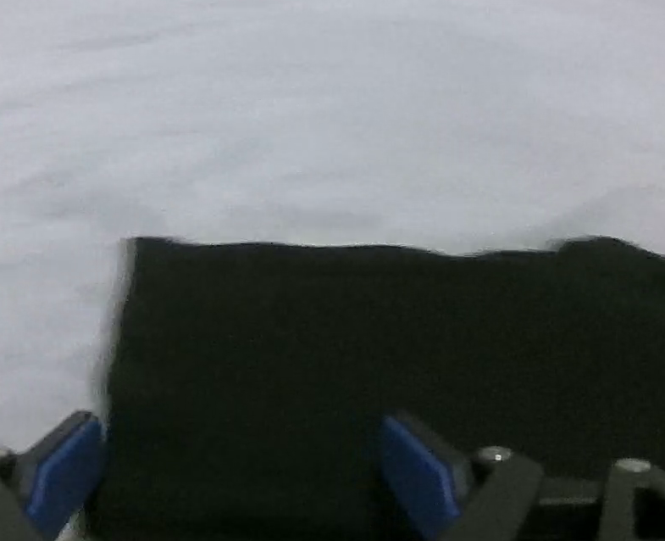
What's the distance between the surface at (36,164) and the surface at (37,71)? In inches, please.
Around 4.4 in, point to point.
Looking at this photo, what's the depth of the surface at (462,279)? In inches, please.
Depth: 9.3 in.
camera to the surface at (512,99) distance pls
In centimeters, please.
38.5 cm.
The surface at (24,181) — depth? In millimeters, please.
It's roughly 253 mm from the lens.
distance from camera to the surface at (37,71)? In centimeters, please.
33.9 cm or so.
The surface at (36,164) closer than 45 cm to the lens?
yep
